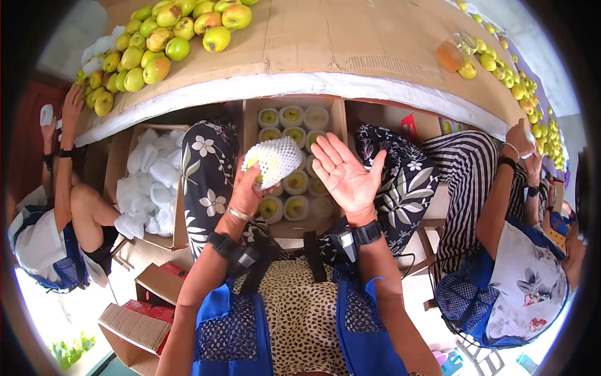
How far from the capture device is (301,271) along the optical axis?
0.323 metres

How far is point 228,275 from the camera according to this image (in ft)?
1.037

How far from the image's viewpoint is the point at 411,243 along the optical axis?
75.0 cm

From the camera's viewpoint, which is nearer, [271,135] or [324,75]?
[324,75]

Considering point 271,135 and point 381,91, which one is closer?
point 381,91

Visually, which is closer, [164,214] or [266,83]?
[266,83]

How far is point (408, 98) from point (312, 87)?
191 mm

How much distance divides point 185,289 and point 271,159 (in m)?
0.268

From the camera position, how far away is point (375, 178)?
301 mm

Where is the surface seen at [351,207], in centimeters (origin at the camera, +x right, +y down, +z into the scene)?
(9.2, 2.1, 32.6)

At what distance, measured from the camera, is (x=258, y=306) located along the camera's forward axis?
216 millimetres

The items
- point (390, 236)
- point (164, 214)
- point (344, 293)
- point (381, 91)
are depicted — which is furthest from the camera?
point (164, 214)

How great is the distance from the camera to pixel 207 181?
0.306 m

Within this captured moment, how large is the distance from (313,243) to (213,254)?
0.217 m

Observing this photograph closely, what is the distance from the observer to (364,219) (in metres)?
0.326

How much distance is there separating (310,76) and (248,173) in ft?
0.672

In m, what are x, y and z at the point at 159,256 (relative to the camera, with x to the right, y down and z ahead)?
(-0.708, 0.312, 0.750)

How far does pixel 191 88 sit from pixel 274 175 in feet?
0.830

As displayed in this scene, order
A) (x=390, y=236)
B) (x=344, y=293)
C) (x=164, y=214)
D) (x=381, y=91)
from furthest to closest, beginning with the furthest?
(x=164, y=214), (x=390, y=236), (x=381, y=91), (x=344, y=293)

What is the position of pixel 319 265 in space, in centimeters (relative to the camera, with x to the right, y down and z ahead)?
(4.3, 14.6, 37.4)

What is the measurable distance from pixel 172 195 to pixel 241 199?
415mm

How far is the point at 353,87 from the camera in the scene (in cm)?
30.0

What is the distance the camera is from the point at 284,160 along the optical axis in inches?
12.88
